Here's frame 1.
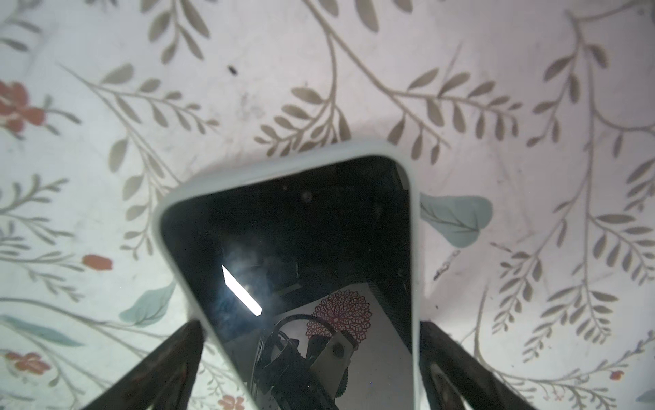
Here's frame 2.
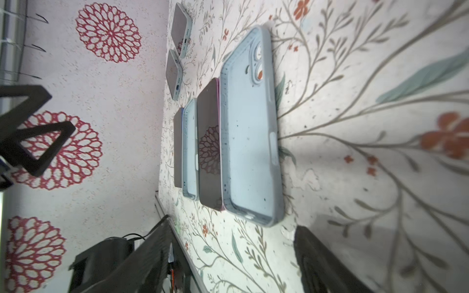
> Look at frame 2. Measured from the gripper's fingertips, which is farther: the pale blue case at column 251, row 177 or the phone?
the phone
